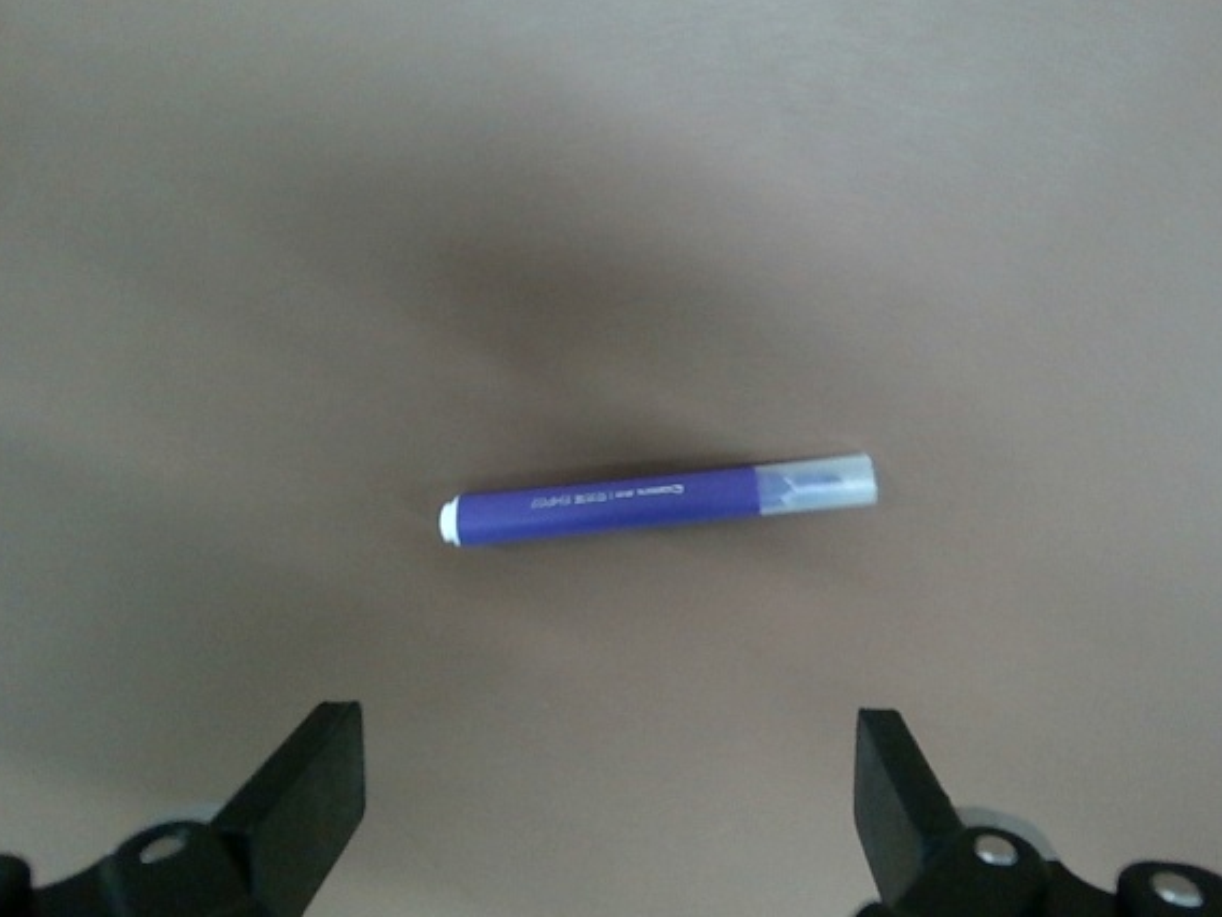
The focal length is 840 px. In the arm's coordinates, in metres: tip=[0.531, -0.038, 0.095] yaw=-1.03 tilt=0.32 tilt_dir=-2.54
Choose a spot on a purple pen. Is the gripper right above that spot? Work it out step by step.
Purple pen: pixel (657, 500)
Where the gripper would land: (623, 494)
Gap right in the picture ≈ 0.010 m
Gap up in the picture ≈ -0.003 m
Picture right, in the arm's axes = (cos(yaw), sin(yaw)) = (cos(-1.03), sin(-1.03)) = (0.515, -0.857)
Picture up, in the arm's axes = (-sin(yaw), cos(yaw)) = (0.857, 0.515)
Move = gap right × picture right + gap up × picture up = 0.010 × (0.515, -0.857) + (-0.003) × (0.857, 0.515) = (0.003, -0.010) m
Goal = tip + move = (0.531, -0.038) + (0.003, -0.010) = (0.534, -0.048) m
Distance to move = √(0.003² + (-0.010)²) = 0.010 m
Lined up (within 0.02 m)? 0.010 < 0.02, so yes
